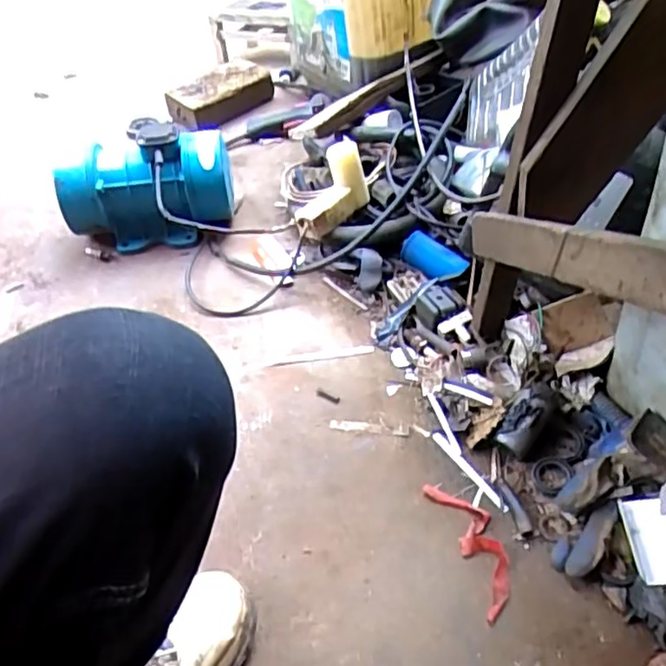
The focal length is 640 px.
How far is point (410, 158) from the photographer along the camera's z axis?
3.254 feet

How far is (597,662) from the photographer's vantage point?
580mm

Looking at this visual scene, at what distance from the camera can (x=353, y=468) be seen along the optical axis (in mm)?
726

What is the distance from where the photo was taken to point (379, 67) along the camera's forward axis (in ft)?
3.444

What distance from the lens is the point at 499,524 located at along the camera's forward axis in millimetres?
669

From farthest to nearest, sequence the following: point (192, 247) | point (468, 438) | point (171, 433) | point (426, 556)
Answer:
1. point (192, 247)
2. point (468, 438)
3. point (426, 556)
4. point (171, 433)

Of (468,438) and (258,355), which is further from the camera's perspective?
(258,355)

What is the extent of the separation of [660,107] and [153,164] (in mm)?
645

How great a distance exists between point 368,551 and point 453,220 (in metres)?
0.459

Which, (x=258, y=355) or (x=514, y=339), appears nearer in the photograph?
(x=514, y=339)

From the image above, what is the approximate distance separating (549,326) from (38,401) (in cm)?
61.4

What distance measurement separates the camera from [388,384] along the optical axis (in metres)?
0.799

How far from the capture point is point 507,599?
62.1cm

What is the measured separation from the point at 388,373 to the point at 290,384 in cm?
12.5

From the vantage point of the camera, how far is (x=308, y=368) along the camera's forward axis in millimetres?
828

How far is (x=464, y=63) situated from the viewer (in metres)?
0.949

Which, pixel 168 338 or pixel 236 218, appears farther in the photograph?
pixel 236 218

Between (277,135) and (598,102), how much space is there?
2.562ft

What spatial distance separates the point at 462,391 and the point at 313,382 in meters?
0.186

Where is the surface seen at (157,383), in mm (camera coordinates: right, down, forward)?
(-68, 20, 246)

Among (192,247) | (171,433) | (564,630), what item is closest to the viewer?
(171,433)

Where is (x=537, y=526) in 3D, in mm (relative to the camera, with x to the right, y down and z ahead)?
(214, 203, 669)

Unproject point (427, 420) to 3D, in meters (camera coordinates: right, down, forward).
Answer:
(0.113, 0.104, 0.762)
